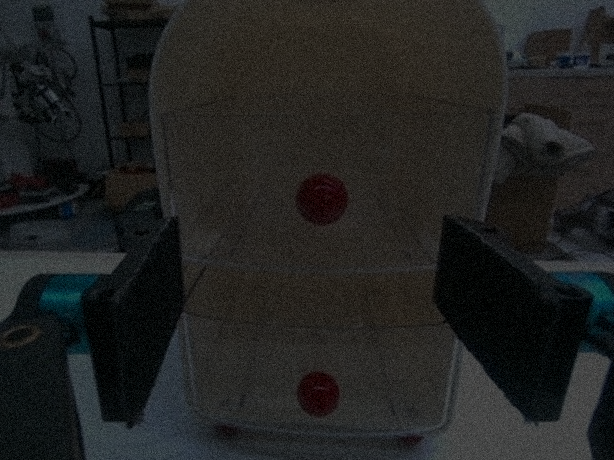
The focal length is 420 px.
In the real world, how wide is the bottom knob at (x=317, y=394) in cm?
1.6 cm.

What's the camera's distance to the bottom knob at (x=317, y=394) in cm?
16.2 cm.

